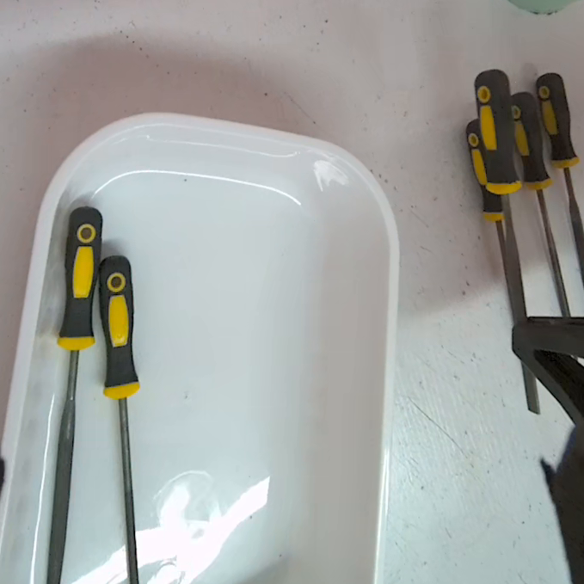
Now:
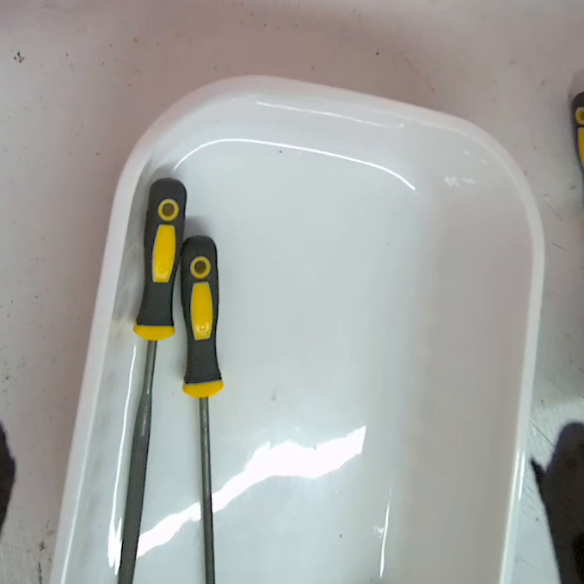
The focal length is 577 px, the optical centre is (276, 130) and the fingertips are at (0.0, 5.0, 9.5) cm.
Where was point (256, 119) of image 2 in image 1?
[163, 152]
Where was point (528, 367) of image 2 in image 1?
[390, 353]
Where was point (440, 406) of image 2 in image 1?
[330, 392]
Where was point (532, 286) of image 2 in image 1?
[390, 285]
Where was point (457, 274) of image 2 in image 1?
[340, 277]
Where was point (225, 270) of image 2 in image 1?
[139, 284]
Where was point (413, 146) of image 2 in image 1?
[299, 170]
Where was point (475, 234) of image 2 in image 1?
[350, 243]
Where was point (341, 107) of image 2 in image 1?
[236, 138]
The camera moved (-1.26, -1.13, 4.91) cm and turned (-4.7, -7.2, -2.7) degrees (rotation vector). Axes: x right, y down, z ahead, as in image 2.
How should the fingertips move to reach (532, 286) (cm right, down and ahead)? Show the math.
Match in image 1: (390, 285)
Lens distortion: small
Without the rotation = (390, 285) rotated by (4.7, 7.2, 2.7) degrees = (458, 246)
Parallax in x = 458 − 532 = -74 px
Pixels from centre = 458 − 276 = 182 px
Depth = (focal length × move right − pixels from centre × move ahead) / parallax = (577 × (-1.26) − 182 × 4.91) / (-74) = (-727.02 − 893.62) / (-74) = -1620.64 / (-74) = 21.9 cm
Right of the camera ≈ 9.7 cm
Down from the camera ≈ 5.6 cm
From the fingertips = (right, down, depth) − fingertips = (9.7, 5.6, 21.9) − (0.0, 5.0, 9.5) = (9.7, 0.6, 12.4) cm
Is that point where the fingertips would close? no
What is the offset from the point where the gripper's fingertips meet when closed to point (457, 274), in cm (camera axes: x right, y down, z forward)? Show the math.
Match in image 1: (340, 277)
Lens distortion: small
Without the rotation = (340, 277) rotated by (4.7, 7.2, 2.7) degrees = (407, 235)
Parallax in x = 407 − 457 = -50 px
Pixels from centre = 407 − 276 = 131 px
Depth = (focal length × move right − pixels from centre × move ahead) / parallax = (577 × (-1.26) − 131 × 4.91) / (-50) = (-727.02 − 643.21) / (-50) = -1370.23 / (-50) = 27.4 cm
Right of the camera ≈ 8.6 cm
Down from the camera ≈ 6.4 cm
From the fingertips = (right, down, depth) − fingertips = (8.6, 6.4, 27.4) − (0.0, 5.0, 9.5) = (8.6, 1.4, 17.9) cm
Is that point where the fingertips would close? no
